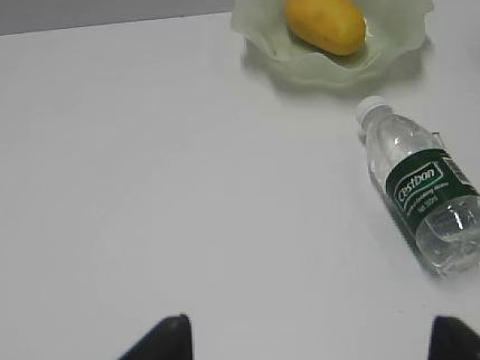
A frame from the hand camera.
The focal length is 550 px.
1. Tap the bottle at column 455, row 228 on its left side, camera view. Does the bottle at column 455, row 228 end up farther or closer, relative to the mango at column 323, row 18? Answer in JSON.
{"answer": "farther"}
2. Pulling the bottle at column 455, row 228 toward the side edge of the photo it's closest to: right or left? Answer in JSON.
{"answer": "right"}
3. Turn the image a quarter turn counterclockwise. Which of the mango at column 323, row 18 or the bottle at column 455, row 228 would then be further right? Answer in JSON.
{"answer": "the bottle"}
4. Which half of the photo would a careless crop have to discard to lose the mango at column 323, row 18, right or left? Answer in JSON.
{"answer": "right"}
